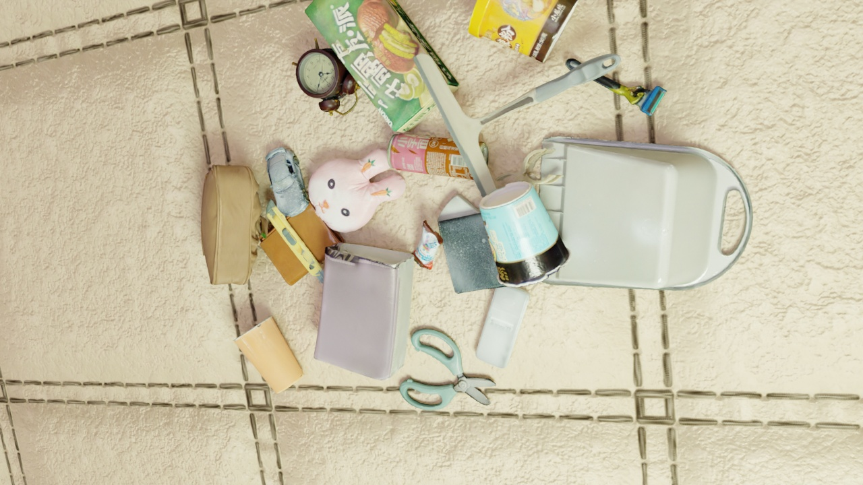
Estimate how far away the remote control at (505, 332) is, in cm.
97.6
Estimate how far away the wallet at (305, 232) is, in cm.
106.4
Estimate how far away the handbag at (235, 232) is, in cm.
105.2
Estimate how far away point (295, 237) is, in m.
1.034
